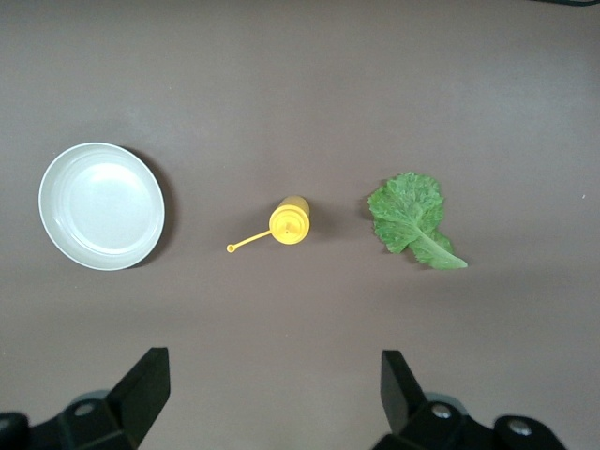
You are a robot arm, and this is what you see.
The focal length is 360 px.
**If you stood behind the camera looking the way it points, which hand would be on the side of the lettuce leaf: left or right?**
right

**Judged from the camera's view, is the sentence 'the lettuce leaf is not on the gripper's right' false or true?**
false

